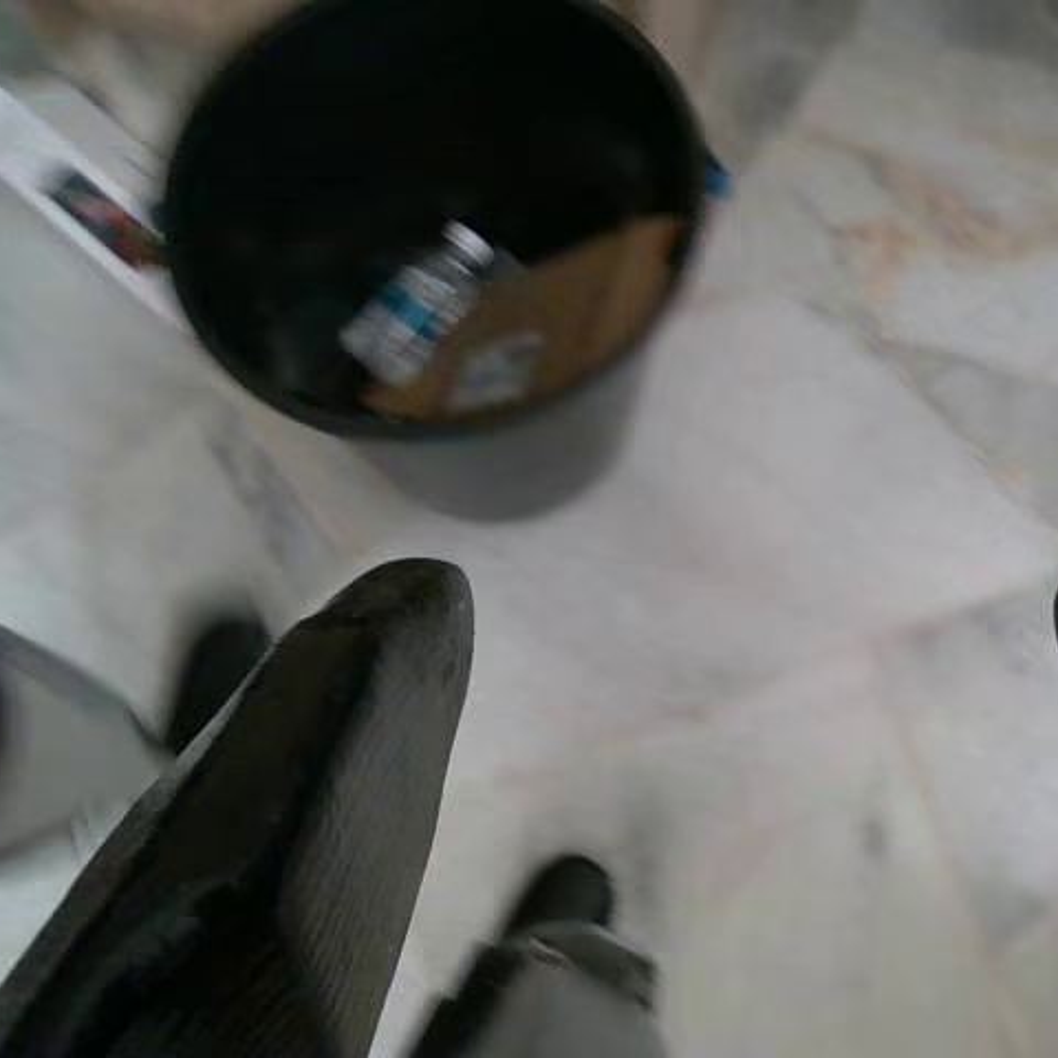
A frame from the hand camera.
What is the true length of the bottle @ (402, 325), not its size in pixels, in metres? 0.133 m
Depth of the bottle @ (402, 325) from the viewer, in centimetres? 69.5 cm
